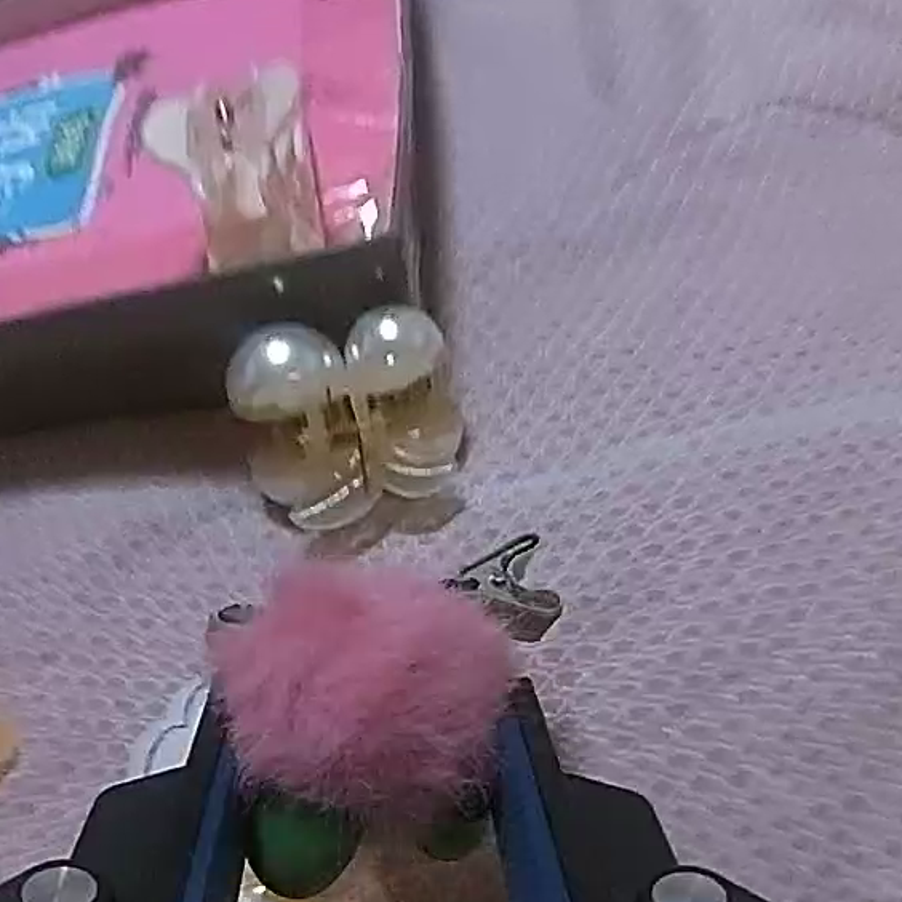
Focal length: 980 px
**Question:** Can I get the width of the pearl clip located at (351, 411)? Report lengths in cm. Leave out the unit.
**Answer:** 4.1

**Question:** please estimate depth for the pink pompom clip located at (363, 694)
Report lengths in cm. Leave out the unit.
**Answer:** 10.1

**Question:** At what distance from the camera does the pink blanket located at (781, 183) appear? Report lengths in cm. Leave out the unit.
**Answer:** 21.1

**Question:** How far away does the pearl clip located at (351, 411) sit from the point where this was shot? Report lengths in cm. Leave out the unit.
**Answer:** 18.5

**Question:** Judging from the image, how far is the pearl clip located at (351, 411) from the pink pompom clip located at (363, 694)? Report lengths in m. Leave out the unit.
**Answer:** 0.091

